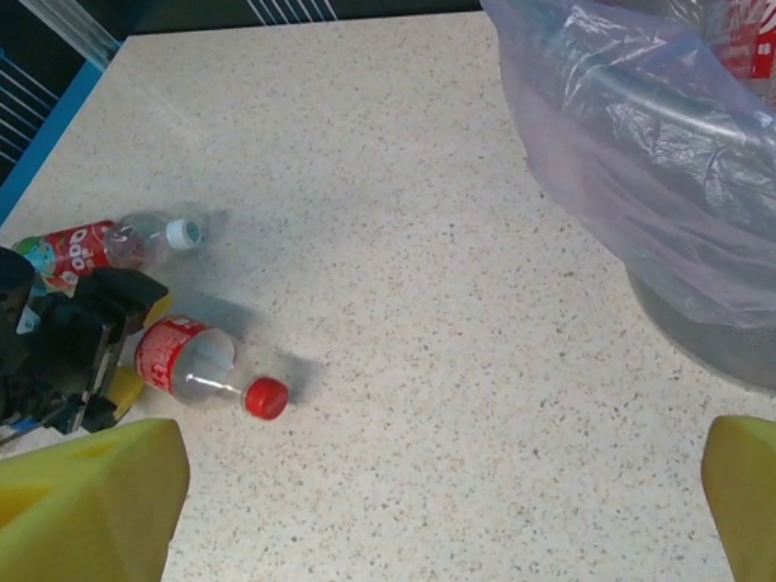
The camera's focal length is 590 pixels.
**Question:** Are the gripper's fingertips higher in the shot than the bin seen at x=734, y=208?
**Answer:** No.

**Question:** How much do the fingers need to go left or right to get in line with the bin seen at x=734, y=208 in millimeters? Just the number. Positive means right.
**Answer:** 71

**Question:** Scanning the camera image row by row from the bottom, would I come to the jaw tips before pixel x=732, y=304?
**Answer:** Yes.

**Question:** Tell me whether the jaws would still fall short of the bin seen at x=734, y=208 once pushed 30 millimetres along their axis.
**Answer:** Yes.

